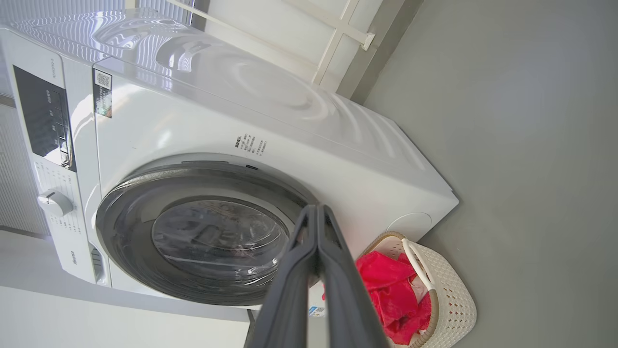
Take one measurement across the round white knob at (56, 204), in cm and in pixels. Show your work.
Actual size: about 5.5 cm
Opposite edges: (48, 189), (62, 216)
Size in pixels = sqrt((62 - 48)^2 + (216 - 189)^2) = 30 px
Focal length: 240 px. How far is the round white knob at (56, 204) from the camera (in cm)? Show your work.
Depth = focal length * actual size / size in pixels = 240 * 5.5 / 30 = 44.0 cm
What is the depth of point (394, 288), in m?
0.512
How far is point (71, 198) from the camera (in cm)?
42.8
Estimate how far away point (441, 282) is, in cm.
42.1
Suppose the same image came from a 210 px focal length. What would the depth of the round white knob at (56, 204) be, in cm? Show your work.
Depth = focal length * actual size / size in pixels = 210 * 5.5 / 30 = 38.5 cm
